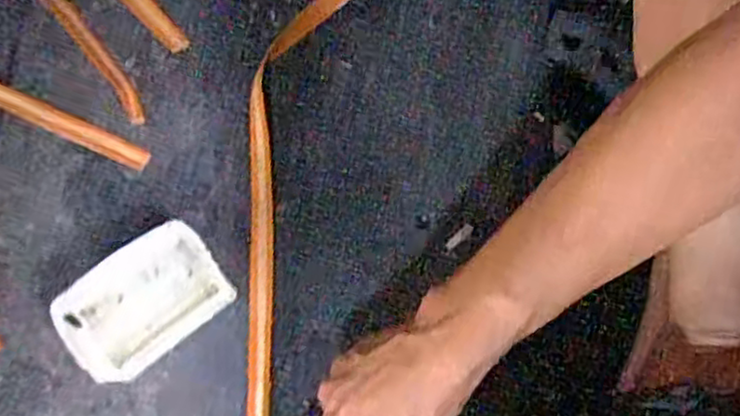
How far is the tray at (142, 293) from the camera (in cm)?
45.7
